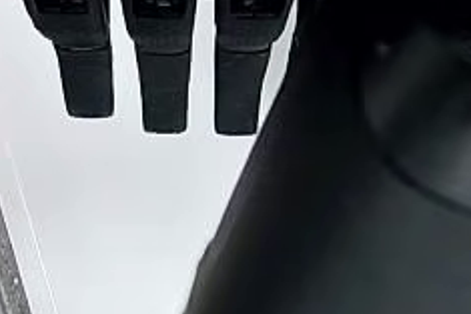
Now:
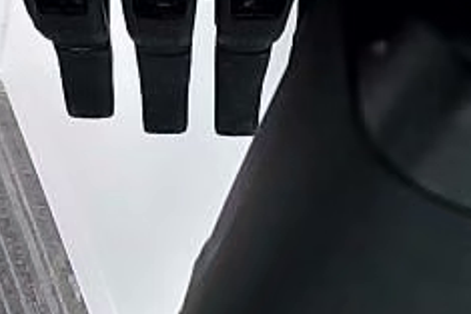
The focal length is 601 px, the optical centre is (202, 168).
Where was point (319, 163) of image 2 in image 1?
on the gripper
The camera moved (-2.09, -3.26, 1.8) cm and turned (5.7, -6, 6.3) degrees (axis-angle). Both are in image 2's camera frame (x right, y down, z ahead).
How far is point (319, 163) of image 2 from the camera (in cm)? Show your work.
Match in image 1: it moves with the camera, so can't triangulate
Depth ~ 5.1 cm
